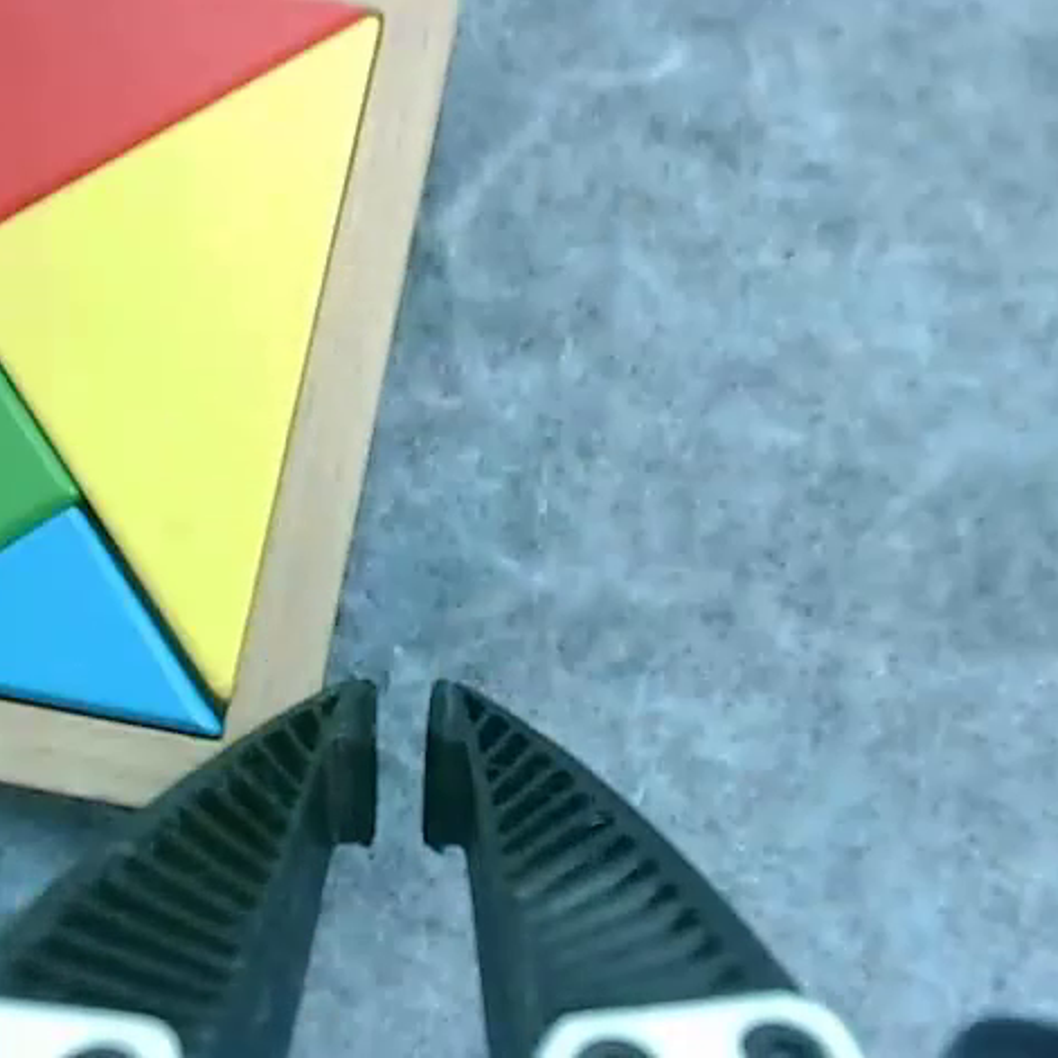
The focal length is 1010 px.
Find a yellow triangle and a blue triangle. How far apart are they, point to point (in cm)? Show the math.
Yellow triangle: at (145, 302), depth ≈ 13.1 cm
Blue triangle: at (43, 624), depth ≈ 12.4 cm
Gap in the image plane ≈ 4.2 cm
Depth gap = 13.1 - 12.4 = 0.7 cm
Straight-line distance = √(gap in the image plane² + depth gap²) = √(4.2² + 0.7²) = 4.3 cm
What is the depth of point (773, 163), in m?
0.148
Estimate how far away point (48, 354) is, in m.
0.129
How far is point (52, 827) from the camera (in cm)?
12.9
